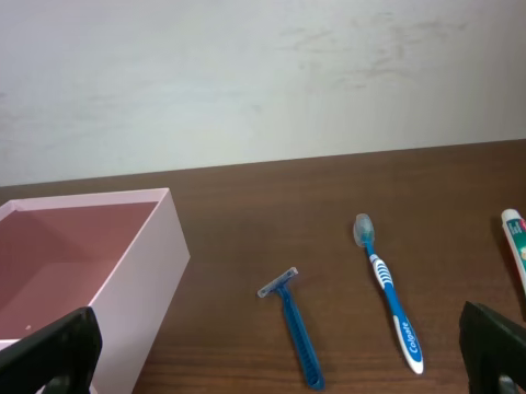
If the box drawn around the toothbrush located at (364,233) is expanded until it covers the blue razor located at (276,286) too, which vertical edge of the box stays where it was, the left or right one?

Right.

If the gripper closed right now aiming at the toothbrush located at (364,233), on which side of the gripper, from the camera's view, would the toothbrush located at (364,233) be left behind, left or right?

Right.

